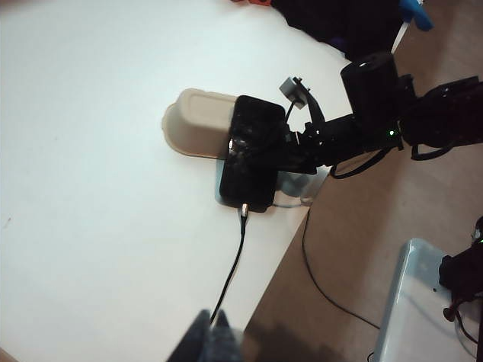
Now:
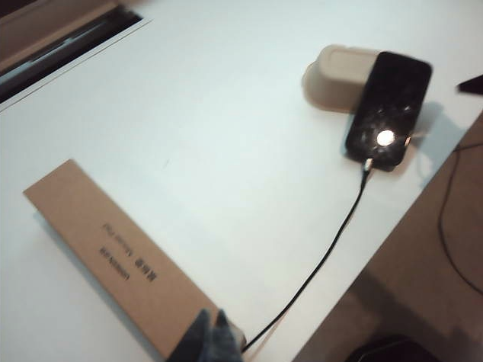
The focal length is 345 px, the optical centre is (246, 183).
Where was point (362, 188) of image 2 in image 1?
[243, 234]
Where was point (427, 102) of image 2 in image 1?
hidden
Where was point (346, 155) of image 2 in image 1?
[221, 201]
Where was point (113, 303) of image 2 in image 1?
out of view
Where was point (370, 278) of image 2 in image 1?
hidden
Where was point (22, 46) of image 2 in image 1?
out of view
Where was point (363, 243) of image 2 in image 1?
[250, 295]
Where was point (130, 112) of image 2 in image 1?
out of view
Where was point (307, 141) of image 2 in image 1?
[177, 190]
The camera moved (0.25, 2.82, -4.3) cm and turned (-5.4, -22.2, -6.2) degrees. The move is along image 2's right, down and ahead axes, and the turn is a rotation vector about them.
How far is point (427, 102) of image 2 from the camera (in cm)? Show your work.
In image 1: hidden, so can't triangulate
Depth by eye ≈ 56.7 cm
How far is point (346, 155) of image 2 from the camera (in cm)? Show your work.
In image 1: (221, 201)
Lens distortion: small
Corrected for the turn = (221, 201) rotated by (5.4, 22.2, 6.2) degrees = (358, 173)
Disparity in y = 173 − 155 = 18 px
Pixels from centre = 173 − 183 = -10 px
Depth = (focal length × move down − pixels from centre × move ahead) ÷ disparity = (345 × 2.82 − (-10) × (-4.3)) ÷ 18 = (972.9 − 43) ÷ 18 = 929.9 ÷ 18 = 51.7 cm
